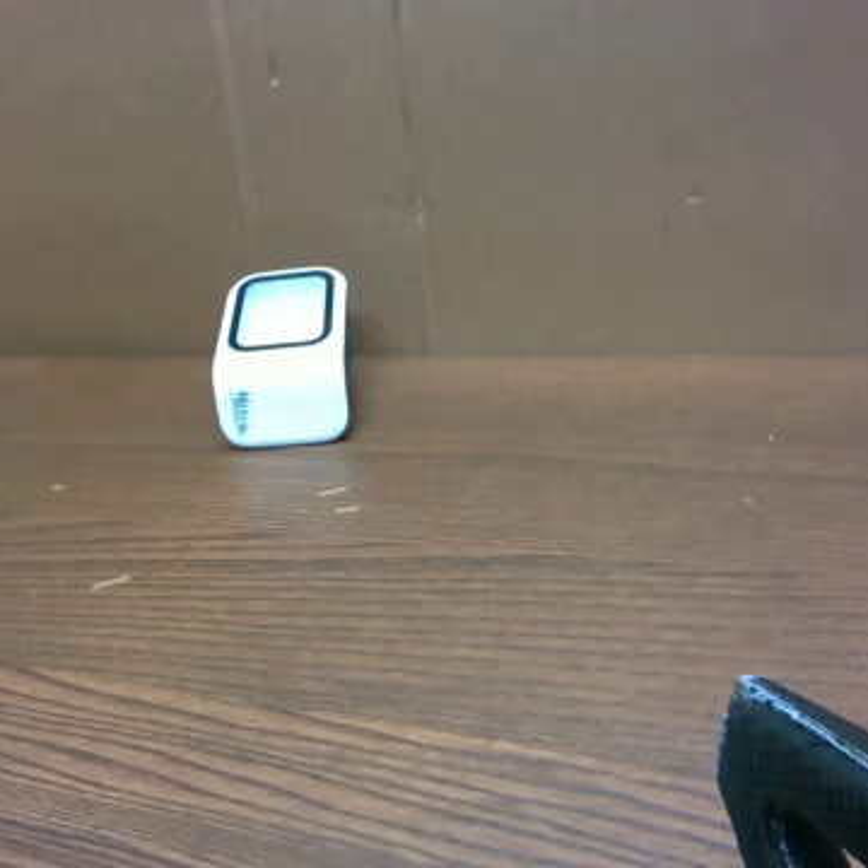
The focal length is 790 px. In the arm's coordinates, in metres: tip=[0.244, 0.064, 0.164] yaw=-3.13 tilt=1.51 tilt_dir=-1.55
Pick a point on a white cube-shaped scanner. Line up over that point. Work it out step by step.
White cube-shaped scanner: at (283, 341)
Going straight down, the gripper lands: below the image
Offset right in the image ≈ -0.053 m
Offset up in the image ≈ 0.430 m
Image right, in the arm's axes = (cos(yaw), sin(yaw)) = (cos(-3.13), sin(-3.13)) = (-1.000, -0.012)
Image up, in the arm's axes = (-sin(yaw), cos(yaw)) = (0.012, -1.000)
Move = offset right × image right + offset up × image up = -0.053 × (-1.000, -0.012) + 0.430 × (0.012, -1.000) = (0.058, -0.429) m
Target = tip + move = (0.244, 0.064) + (0.058, -0.429) = (0.302, -0.365) m
Length of the move = √(0.058² + (-0.429)²) = 0.433 m
Lined up already (within 0.02 m)? 0.433 ≥ 0.02, so no
